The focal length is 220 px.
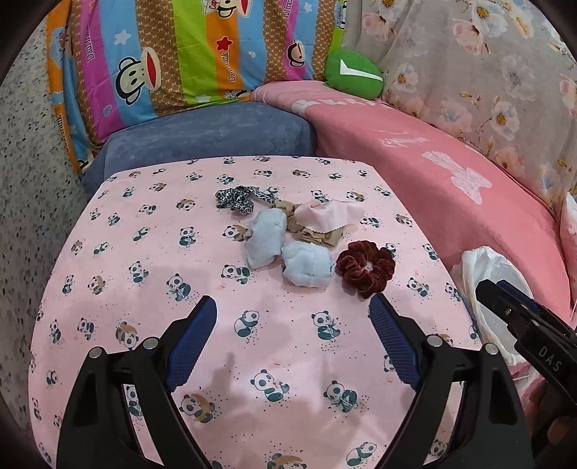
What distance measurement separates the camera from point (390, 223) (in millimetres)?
355

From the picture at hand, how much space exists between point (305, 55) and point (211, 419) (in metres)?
1.30

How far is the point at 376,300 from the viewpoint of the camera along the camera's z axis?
0.349 ft

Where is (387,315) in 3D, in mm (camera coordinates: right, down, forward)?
(44, 37, 93)

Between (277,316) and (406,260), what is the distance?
206mm

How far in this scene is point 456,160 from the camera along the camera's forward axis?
0.56m

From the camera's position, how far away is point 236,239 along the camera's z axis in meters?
0.29

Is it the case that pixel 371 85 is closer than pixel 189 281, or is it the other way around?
pixel 189 281

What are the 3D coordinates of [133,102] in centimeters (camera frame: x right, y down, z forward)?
(-59.3, -49.2, 54.4)

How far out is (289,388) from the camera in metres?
0.17

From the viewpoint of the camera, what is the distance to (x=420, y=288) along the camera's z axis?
0.27m

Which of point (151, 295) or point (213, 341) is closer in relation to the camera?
point (213, 341)

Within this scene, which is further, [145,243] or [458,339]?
[145,243]

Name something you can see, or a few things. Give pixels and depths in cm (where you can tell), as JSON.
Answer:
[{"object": "pink cloth", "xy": [325, 214], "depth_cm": 27.4}, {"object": "leopard-print band", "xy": [234, 200]}]

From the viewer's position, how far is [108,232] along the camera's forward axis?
276 millimetres

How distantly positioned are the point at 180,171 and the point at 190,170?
0.071 ft

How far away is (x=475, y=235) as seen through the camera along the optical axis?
380 millimetres
